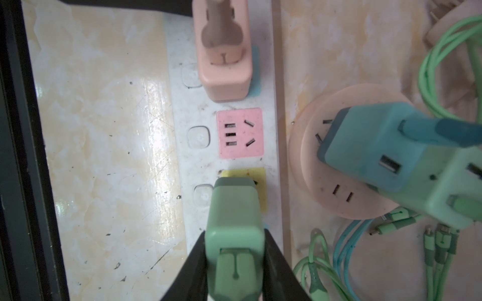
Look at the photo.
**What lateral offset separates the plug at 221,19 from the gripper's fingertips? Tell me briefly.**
Should be 0.1 inches to the left.

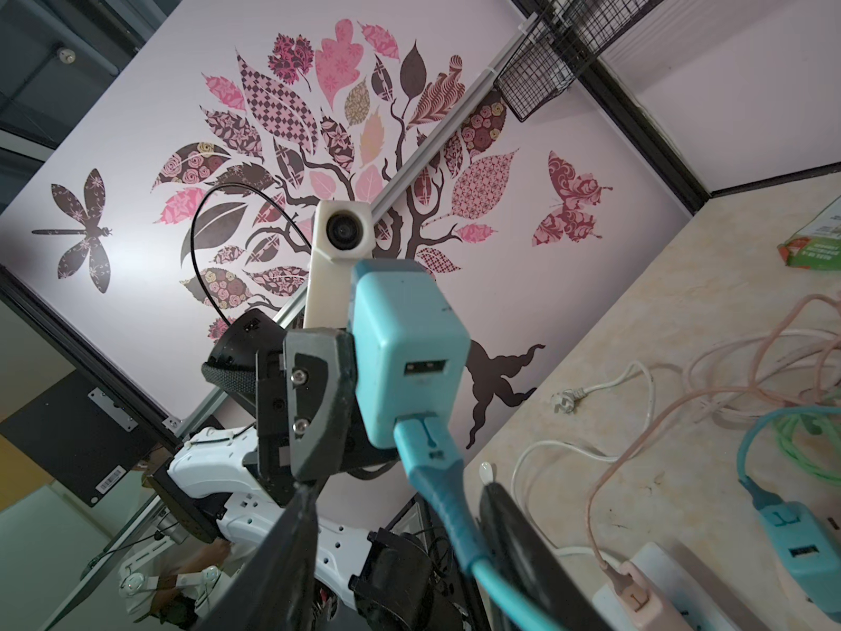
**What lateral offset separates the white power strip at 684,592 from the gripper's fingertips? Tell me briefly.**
Should be 8.7 inches to the right.

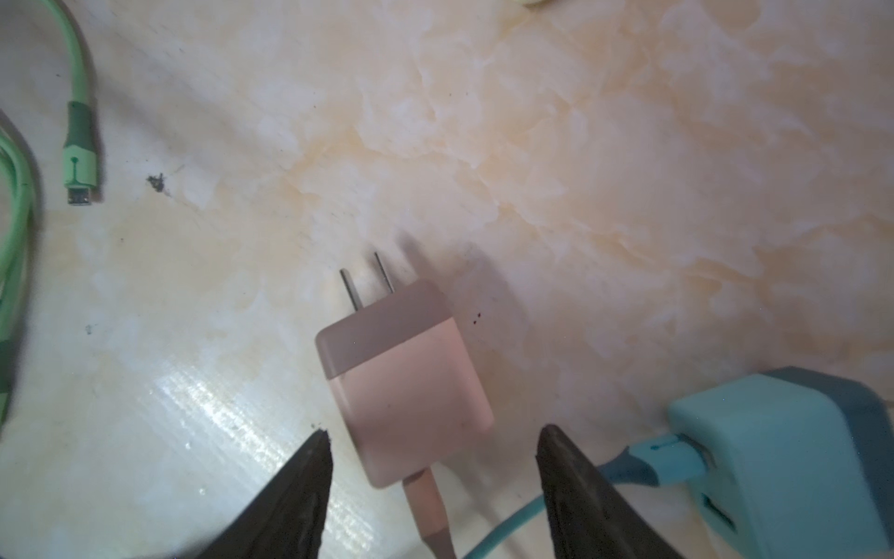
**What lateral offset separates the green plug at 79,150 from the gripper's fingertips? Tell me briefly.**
Should be 5.4 inches to the left.

